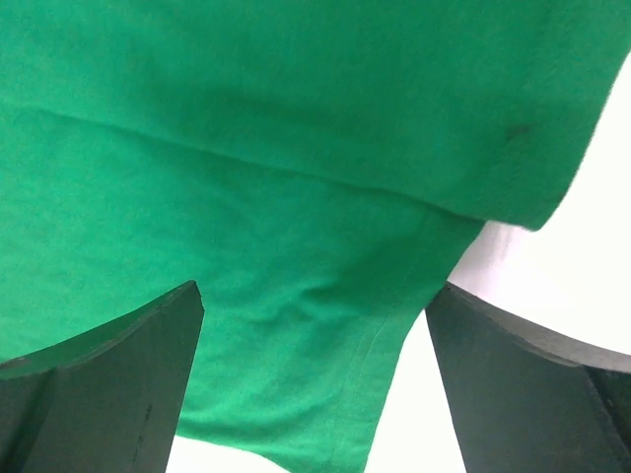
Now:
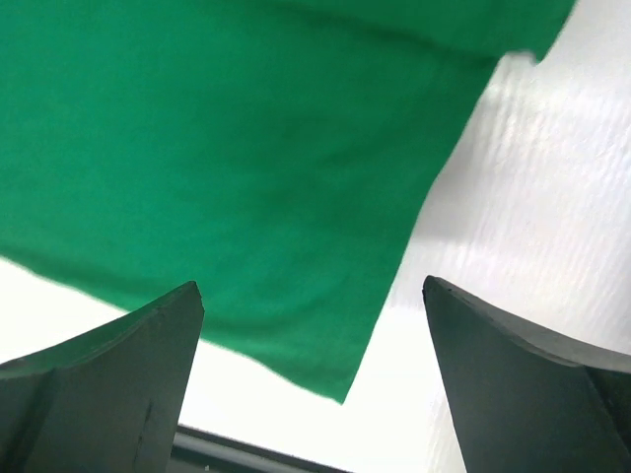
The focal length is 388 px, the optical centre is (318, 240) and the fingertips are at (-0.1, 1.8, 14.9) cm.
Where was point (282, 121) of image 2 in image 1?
[261, 259]
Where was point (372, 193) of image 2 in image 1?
[358, 320]
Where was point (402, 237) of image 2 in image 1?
[393, 357]
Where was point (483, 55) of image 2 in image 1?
[471, 217]
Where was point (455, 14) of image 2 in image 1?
[438, 177]
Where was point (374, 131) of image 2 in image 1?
[358, 267]
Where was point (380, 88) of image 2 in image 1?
[362, 230]
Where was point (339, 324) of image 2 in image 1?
[341, 428]
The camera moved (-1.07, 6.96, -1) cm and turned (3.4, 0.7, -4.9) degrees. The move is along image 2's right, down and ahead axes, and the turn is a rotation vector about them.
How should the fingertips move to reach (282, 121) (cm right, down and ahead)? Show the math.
Same point in image 1: (261, 259)
Lens distortion: small
Without the rotation = (261, 259) rotated by (-3.4, -0.7, 4.9) degrees = (253, 277)
Parallax in y = 277 - 121 = 156 px
Pixels from centre = 277 - 240 = 37 px
Depth = (focal length * move down - pixels from centre * move ahead) / parallax = (388 * 6.96 - 37 * (-1)) / 156 = (2700.48 - (-37)) / 156 = 2737.48 / 156 = 17.5 cm
Right of the camera = (x - centre x) * depth / focal length = (282 - 318) * 17.5 / 388 = -1.6 cm
Down from the camera = (y - centre y) * depth / focal length = (121 - 240) * 17.5 / 388 = -5.4 cm
Offset = (right, down, depth) - fingertips = (-1.6, -5.4, 17.5) - (-0.1, 1.8, 14.9) = (-1.5, -7.2, 2.6) cm
Between the fingers? no
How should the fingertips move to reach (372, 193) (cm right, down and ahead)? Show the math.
Same point in image 1: (358, 320)
Lens distortion: small
Without the rotation = (358, 320) rotated by (-3.4, -0.7, 4.9) degrees = (346, 347)
Parallax in y = 347 - 193 = 154 px
Pixels from centre = 347 - 240 = 107 px
Depth = (focal length * move down - pixels from centre * move ahead) / parallax = (388 * 6.96 - 107 * (-1)) / 154 = (2700.48 - (-107)) / 154 = 2807.48 / 154 = 18.2 cm
Right of the camera = (x - centre x) * depth / focal length = (372 - 318) * 18.2 / 388 = 2.5 cm
Down from the camera = (y - centre y) * depth / focal length = (193 - 240) * 18.2 / 388 = -2.2 cm
Offset = (right, down, depth) - fingertips = (2.5, -2.2, 18.2) - (-0.1, 1.8, 14.9) = (2.6, -4.0, 3.3) cm
Between the fingers? no
